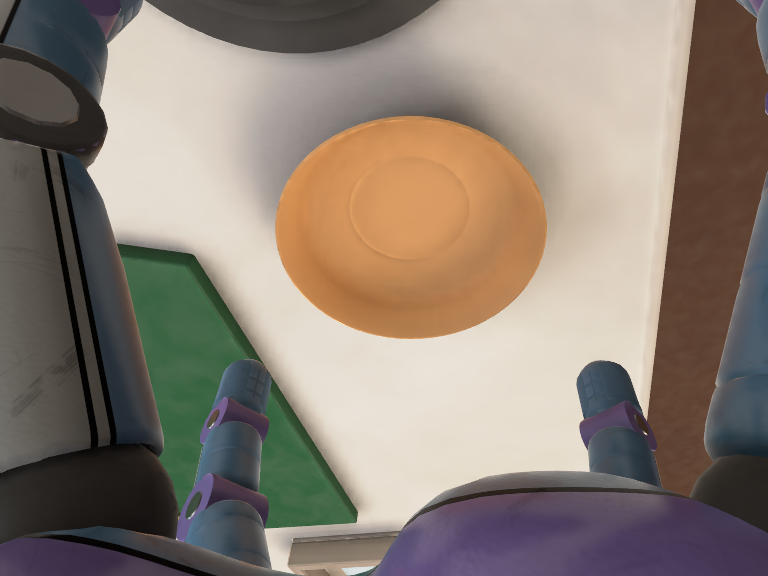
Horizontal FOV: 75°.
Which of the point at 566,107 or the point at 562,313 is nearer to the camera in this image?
the point at 566,107

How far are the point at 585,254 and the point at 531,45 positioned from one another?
0.568 feet

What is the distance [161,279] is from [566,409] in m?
0.43

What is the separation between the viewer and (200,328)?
0.46 metres

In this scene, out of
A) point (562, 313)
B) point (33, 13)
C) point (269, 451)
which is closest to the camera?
point (33, 13)

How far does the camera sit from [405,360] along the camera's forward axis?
19.65 inches

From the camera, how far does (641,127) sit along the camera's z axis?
0.33 m

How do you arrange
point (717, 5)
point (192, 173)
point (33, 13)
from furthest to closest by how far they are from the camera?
point (717, 5) > point (192, 173) > point (33, 13)

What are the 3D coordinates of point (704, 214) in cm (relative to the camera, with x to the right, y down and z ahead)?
(76.7, -17.6, 119.2)

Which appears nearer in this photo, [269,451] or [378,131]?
[378,131]

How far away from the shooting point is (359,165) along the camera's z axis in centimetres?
35.0

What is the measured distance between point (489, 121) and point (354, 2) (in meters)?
0.12

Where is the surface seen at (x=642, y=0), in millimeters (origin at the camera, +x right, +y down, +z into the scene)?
(148, -165, 285)

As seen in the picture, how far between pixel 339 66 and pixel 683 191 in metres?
1.11

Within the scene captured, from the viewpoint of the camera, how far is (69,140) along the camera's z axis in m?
0.07

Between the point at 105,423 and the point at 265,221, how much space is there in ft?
1.16

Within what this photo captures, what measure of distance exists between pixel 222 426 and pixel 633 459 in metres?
0.15

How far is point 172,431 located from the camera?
569 mm

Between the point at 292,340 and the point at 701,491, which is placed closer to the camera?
the point at 701,491

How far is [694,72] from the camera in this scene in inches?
38.75

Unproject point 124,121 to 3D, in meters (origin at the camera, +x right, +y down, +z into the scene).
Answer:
(-0.181, -0.116, 0.348)

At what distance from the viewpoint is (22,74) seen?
7.4cm

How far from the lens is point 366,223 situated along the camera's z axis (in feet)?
1.26
